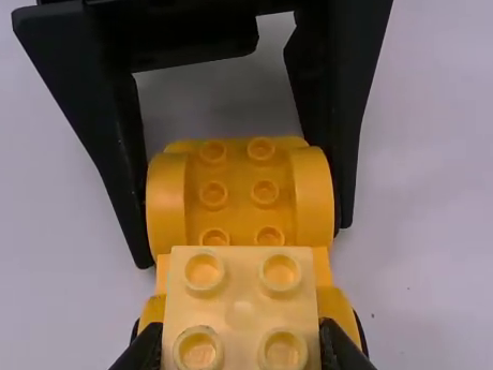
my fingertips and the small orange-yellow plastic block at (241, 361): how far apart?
Distance is 13 mm.

